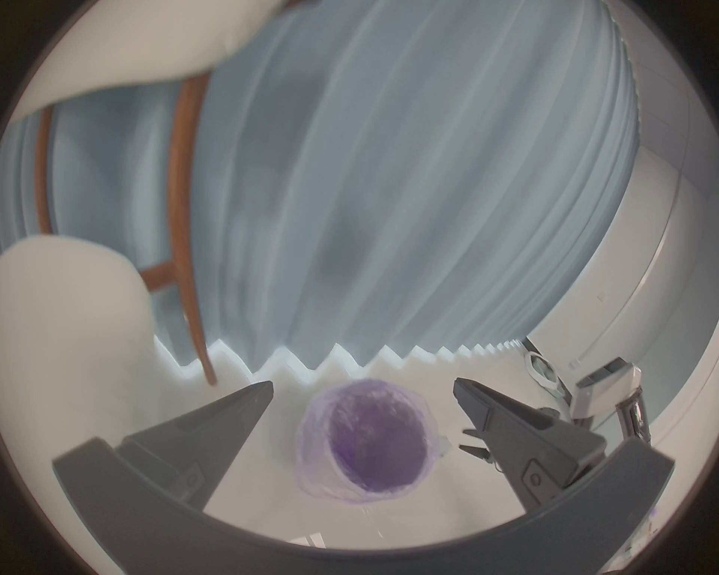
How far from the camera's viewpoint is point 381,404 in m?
0.40

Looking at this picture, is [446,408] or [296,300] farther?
[446,408]

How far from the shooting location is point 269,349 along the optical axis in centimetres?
52.7

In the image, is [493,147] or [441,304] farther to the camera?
[441,304]

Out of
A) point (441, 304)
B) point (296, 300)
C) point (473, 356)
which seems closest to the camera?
point (296, 300)

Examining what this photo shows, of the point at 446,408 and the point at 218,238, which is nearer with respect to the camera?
the point at 218,238

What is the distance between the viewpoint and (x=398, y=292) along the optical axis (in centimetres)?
54.5

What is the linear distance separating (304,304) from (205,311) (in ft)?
0.87

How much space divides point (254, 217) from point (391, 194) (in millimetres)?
245

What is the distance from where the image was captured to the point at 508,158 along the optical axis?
33.1cm

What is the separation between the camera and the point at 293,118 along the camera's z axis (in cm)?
20.4

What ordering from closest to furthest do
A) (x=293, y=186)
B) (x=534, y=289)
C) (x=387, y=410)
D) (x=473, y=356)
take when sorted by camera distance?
(x=293, y=186) < (x=387, y=410) < (x=534, y=289) < (x=473, y=356)

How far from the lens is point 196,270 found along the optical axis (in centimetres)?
33.8

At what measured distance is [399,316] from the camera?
1.842 ft

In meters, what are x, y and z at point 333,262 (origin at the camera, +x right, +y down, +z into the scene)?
(-0.055, -0.057, 0.421)

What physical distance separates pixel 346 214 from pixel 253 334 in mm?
346

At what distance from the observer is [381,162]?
0.31m

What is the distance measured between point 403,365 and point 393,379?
0.357 ft

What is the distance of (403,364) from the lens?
33.44 inches

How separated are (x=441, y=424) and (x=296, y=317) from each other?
0.69 meters

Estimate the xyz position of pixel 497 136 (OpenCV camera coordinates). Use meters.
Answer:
(0.340, -0.376, 0.335)

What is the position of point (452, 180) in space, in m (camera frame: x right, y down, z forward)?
(0.214, -0.246, 0.382)

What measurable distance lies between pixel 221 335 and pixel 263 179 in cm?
47.4
